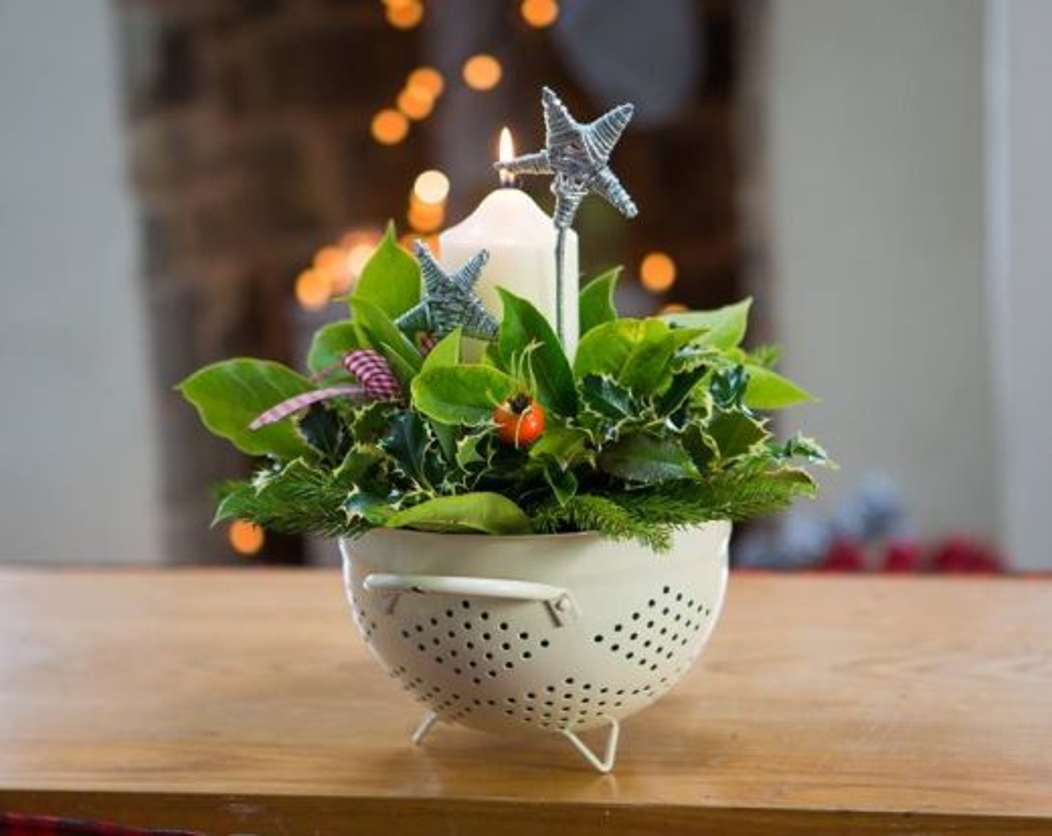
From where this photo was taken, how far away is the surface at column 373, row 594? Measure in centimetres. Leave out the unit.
148.2
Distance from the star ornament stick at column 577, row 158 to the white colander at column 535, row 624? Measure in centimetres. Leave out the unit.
27.3
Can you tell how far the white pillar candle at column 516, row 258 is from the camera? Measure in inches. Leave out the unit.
59.2
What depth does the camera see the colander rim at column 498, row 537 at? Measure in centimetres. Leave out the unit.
143.4
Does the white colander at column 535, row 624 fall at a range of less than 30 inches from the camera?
No.
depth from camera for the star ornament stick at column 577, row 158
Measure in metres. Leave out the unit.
1.489
